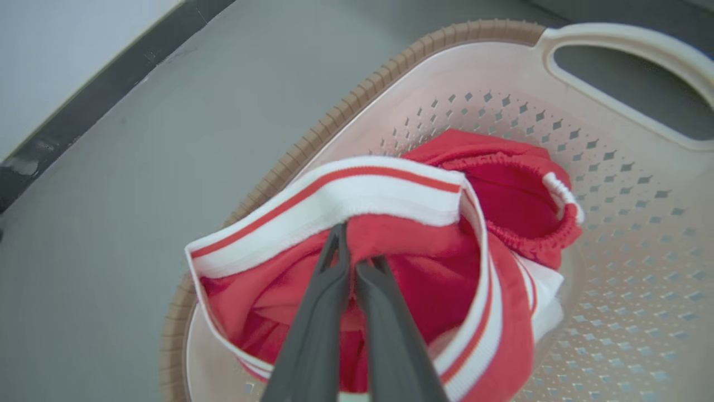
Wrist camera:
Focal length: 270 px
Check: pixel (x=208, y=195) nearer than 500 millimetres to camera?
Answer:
yes
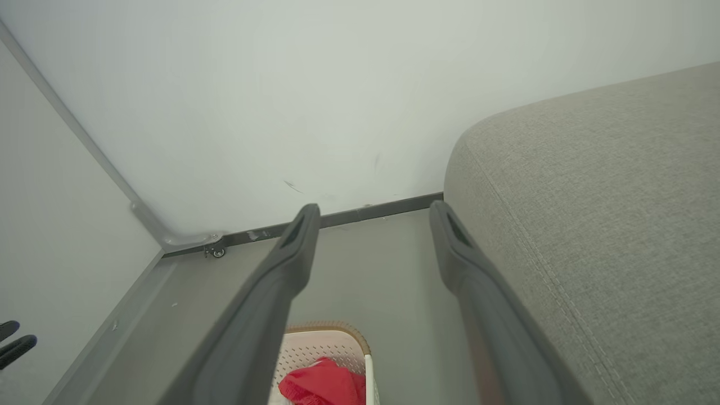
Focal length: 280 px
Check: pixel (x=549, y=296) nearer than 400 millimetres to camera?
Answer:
yes
